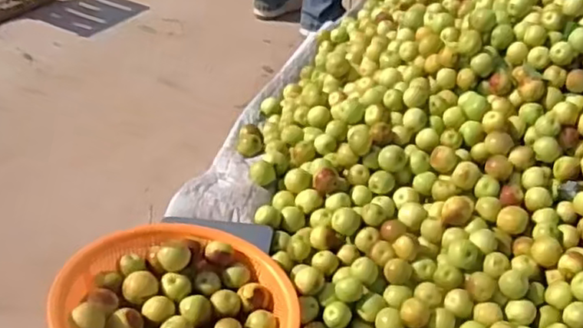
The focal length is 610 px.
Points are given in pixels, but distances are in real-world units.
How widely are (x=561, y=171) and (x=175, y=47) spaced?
65.68 inches

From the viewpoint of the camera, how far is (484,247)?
0.775m

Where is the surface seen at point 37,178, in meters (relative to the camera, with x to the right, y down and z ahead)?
(-0.616, 0.042, 1.611)

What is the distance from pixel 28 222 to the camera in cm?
144.3

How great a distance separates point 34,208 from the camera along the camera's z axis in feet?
4.878

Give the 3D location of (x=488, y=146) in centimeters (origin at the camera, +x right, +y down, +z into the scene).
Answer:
(29.4, -2.6, 89.1)

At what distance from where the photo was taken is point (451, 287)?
0.760 metres

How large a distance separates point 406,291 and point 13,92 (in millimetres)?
1614

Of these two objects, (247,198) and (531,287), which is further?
(247,198)

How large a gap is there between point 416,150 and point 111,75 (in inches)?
56.14

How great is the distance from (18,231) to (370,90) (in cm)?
87.1

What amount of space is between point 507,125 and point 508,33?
0.184m

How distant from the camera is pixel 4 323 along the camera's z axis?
1.254 meters

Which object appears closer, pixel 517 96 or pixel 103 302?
pixel 103 302

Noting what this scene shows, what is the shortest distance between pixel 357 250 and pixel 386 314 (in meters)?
0.119

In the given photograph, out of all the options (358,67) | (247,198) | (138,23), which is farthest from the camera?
(138,23)

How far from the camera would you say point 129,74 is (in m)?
2.105

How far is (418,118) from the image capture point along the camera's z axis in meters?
0.962

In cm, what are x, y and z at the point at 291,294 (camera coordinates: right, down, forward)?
(0.1, 16.3, 75.3)

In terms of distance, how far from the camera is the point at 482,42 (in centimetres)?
100.1

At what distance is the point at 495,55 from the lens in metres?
0.976

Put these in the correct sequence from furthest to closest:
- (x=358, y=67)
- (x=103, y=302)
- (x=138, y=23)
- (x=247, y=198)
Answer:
1. (x=138, y=23)
2. (x=358, y=67)
3. (x=247, y=198)
4. (x=103, y=302)
